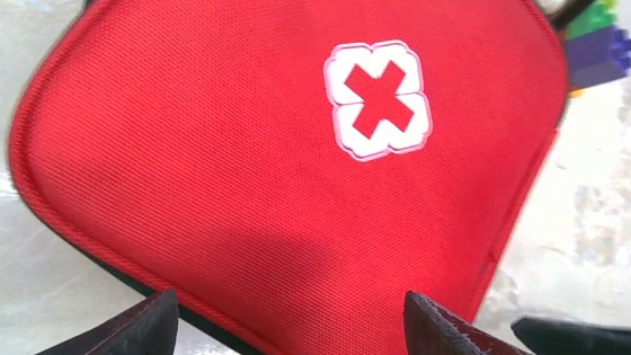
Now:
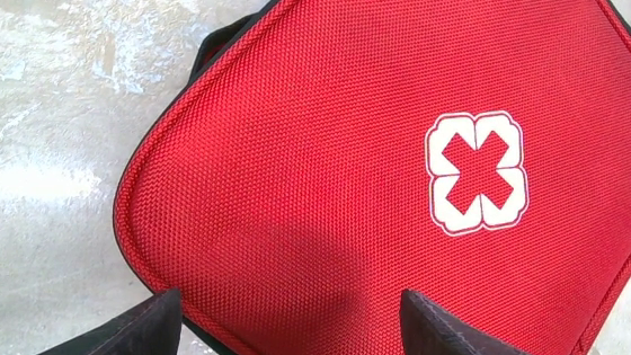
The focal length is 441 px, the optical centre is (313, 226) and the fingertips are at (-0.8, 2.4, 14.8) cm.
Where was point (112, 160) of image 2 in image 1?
[18, 80]
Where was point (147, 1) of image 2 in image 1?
out of view
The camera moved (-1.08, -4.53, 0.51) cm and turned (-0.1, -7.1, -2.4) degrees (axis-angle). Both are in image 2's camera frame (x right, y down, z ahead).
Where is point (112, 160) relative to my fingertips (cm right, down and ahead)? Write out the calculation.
Match in image 1: (18, 80)
Lens distortion: small
Without the rotation = (18, 80) rotated by (0.1, 7.1, 2.4) degrees = (97, 79)
Disparity in y = 79 - 160 = -81 px
Pixels from centre = 79 - 226 = -147 px
Depth = (focal length · move down - pixels from centre · move ahead) / disparity = (441 · (-4.53) - (-147) · 0.51) / (-81) = (-1997.73 - (-74.97)) / (-81) = -1922.76 / (-81) = 23.7 cm
Right of the camera = (x - centre x) · depth / focal length = (112 - 313) · 23.7 / 441 = -10.8 cm
Down from the camera = (y - centre y) · depth / focal length = (160 - 226) · 23.7 / 441 = -3.5 cm
Offset = (right, down, depth) - fingertips = (-10.8, -3.5, 23.7) - (-0.8, 2.4, 14.8) = (-10.0, -5.9, 8.9) cm
If I closed now, would that point be between the fingertips? no
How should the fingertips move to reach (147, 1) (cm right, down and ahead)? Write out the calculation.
Match in image 1: out of view, so can't triangulate
Depth by eye ≈ 23.9 cm
Right of the camera ≈ -9.2 cm
Down from the camera ≈ -12.4 cm
Offset = (right, down, depth) - fingertips = (-9.2, -12.4, 23.9) - (-0.8, 2.4, 14.8) = (-8.4, -14.8, 9.1) cm
If I closed now, would that point be between the fingertips? no
